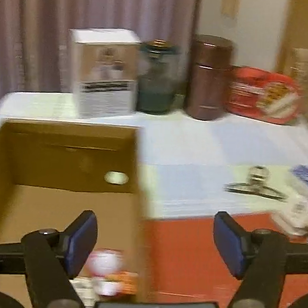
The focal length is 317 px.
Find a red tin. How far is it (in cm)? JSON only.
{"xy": [264, 97], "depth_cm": 78.9}
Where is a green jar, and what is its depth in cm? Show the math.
Pixel: (159, 76)
Edge pixels: (155, 113), (161, 40)
Size in the image = sqrt((161 - 155)^2 + (113 - 40)^2) = 73 px
True size ≈ 17.9 cm
Distance from the camera = focal length * true size / size in the image = 317 * 17.9 / 73 = 77.7 cm
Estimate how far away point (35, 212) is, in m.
0.46
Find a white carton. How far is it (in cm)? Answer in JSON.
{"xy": [106, 76], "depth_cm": 68.4}
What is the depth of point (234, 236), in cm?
10.8
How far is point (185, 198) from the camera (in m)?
0.54
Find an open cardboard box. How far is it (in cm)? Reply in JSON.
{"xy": [63, 160], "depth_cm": 48.1}
